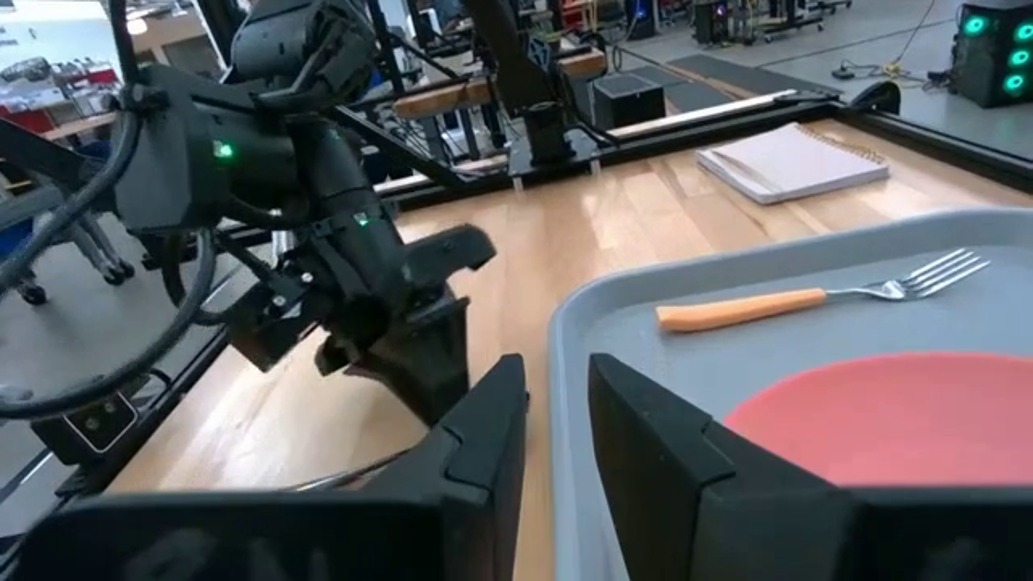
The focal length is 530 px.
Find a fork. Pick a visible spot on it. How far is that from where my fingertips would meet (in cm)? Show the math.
Where the fingertips would meet: pixel (565, 378), depth ≈ 10.9 cm
Fork: pixel (694, 317), depth ≈ 34.6 cm
Forward = object depth - fingertip depth = 34.6 - 10.9 = 23.7 cm
Right of the fingertips ≈ 10.8 cm
Down from the fingertips ≈ 0.0 cm
Total distance = √(forward² + right² + down²) = √(23.7² + 10.8² + 0.0²) = 26.0 cm
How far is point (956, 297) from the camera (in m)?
0.318
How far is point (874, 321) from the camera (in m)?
0.316
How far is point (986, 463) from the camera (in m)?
0.212
